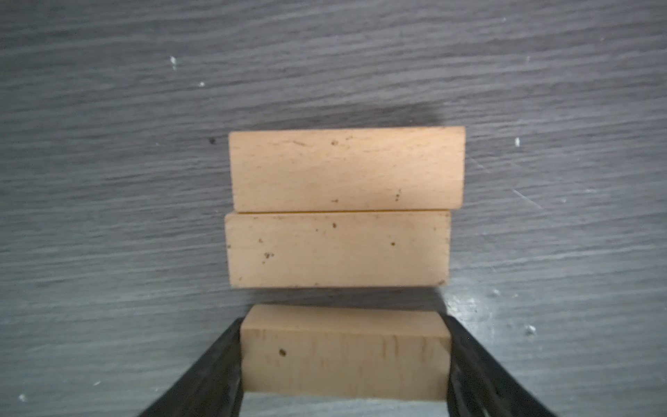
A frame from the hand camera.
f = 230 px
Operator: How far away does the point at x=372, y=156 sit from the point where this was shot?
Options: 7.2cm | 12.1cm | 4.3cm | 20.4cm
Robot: 7.2cm
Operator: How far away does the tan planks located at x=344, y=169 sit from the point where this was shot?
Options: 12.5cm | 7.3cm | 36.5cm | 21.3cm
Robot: 7.3cm
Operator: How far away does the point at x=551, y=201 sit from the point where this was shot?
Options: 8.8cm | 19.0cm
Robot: 8.8cm
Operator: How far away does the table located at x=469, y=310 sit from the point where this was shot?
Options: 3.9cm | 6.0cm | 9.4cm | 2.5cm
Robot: 9.4cm
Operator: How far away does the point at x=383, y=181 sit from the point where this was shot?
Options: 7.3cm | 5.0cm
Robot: 7.3cm
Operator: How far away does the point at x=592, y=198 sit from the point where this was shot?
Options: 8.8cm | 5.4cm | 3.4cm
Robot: 8.8cm
